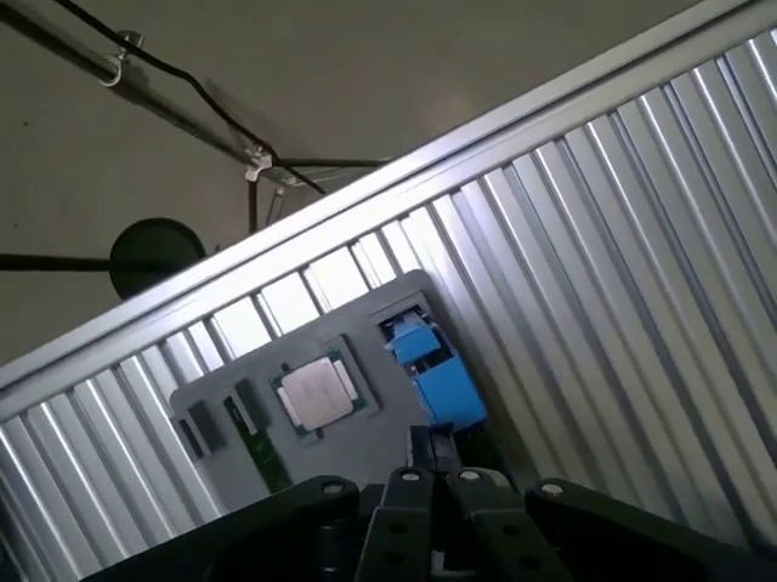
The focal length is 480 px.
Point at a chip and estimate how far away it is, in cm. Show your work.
Location: (317, 393)
Opposite edges: (286, 409), (348, 378)
Span in the image = √((348 − 286)² + (409 − 378)²) = 69 px
Physical span ≈ 4.8 cm
Depth = focal length × physical span / span in the image = 480 × 4.8 / 69 = 33.4 cm
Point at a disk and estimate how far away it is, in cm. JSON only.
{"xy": [443, 388], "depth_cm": 18.5}
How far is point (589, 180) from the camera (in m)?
0.333
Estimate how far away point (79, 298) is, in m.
1.157
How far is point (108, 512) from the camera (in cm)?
35.0
